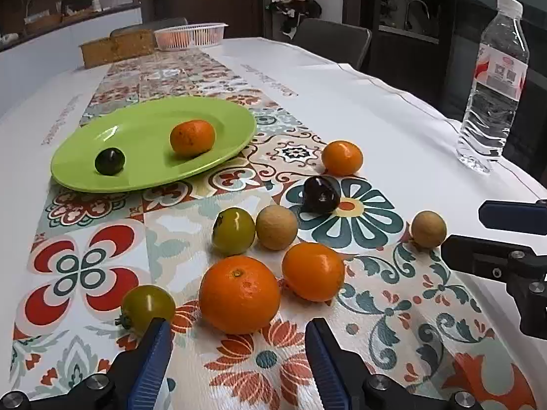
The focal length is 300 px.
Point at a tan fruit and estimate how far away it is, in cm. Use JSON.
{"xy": [276, 227], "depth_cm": 17.9}
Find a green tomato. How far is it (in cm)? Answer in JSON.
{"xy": [234, 231], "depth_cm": 17.6}
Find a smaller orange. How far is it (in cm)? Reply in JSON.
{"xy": [313, 271], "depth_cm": 14.8}
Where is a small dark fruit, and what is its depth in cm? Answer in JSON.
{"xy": [110, 161], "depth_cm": 24.7}
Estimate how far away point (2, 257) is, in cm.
19.7
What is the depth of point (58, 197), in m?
0.252
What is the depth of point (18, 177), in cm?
29.4
